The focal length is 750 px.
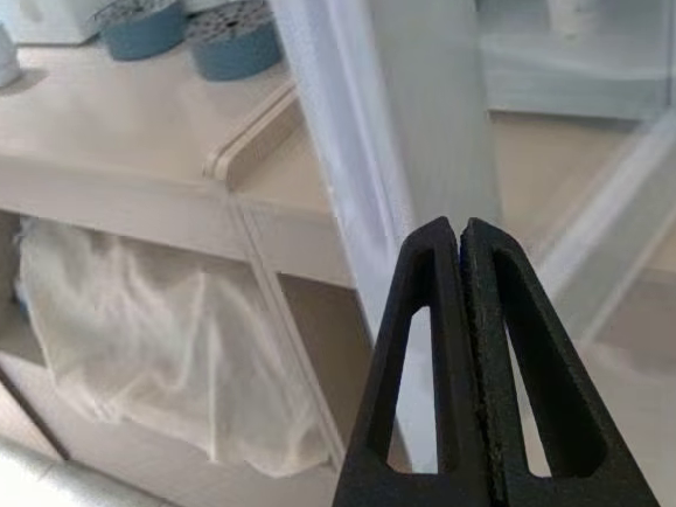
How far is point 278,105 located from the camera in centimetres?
76.9

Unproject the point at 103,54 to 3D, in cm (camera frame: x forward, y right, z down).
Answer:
(108.5, -32.7, -27.8)

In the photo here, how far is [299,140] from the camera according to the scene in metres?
0.758

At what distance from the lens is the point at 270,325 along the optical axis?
1061 millimetres

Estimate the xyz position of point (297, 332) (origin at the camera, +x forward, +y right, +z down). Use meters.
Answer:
(0.850, -0.046, 0.090)

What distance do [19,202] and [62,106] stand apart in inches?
5.19

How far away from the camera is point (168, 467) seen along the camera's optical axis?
137.6cm

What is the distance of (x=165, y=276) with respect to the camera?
1.158 metres

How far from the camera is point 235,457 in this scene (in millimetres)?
1133

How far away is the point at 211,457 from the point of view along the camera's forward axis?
3.735 ft

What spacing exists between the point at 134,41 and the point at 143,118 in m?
0.191

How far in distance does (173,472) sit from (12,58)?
752 millimetres

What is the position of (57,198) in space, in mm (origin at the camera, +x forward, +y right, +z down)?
(910, -329, -64)

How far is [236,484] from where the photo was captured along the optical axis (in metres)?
1.243

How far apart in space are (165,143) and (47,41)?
1.507 ft

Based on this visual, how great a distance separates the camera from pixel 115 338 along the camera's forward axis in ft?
4.284
